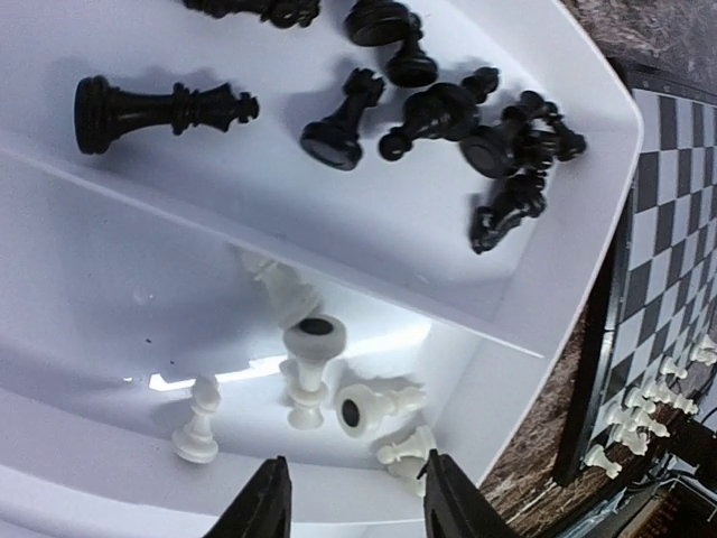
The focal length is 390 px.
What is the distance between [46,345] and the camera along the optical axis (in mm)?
90

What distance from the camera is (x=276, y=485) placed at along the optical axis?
77 mm

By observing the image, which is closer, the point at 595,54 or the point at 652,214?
the point at 595,54

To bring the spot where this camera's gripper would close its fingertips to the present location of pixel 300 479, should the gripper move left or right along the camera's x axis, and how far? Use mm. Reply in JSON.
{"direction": "left", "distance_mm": 21}

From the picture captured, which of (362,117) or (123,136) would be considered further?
(362,117)

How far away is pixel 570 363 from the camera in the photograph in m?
0.20

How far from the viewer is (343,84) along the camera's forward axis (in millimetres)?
100

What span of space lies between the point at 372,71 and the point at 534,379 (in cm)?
11.8

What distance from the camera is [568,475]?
0.22 meters

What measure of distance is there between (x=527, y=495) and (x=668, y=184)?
0.777 feet

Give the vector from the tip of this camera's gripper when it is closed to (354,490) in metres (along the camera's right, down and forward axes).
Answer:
(0.000, 0.033, 0.044)

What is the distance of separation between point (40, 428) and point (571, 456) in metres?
0.29

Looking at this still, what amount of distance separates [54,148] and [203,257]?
0.05 metres

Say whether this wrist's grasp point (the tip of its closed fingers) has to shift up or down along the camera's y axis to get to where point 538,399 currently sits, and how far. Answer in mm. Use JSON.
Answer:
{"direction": "down", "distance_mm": 20}

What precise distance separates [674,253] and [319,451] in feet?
0.82

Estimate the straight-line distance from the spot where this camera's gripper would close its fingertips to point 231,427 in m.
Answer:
0.05

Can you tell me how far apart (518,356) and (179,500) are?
0.424ft

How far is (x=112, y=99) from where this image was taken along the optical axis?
0.07 metres

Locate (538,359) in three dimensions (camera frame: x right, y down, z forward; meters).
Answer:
(0.070, 0.033, 0.129)

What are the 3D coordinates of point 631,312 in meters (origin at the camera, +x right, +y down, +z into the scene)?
(0.166, 0.025, 0.184)

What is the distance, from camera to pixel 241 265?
10.8cm

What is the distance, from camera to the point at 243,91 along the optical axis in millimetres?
94

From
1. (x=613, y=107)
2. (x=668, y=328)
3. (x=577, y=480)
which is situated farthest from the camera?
(x=577, y=480)

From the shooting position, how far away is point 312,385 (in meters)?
0.12

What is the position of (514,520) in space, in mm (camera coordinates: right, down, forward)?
(133, 200, 244)

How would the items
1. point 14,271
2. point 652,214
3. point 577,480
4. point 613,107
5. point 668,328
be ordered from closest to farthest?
point 14,271 → point 613,107 → point 652,214 → point 668,328 → point 577,480

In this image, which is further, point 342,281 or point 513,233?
point 513,233
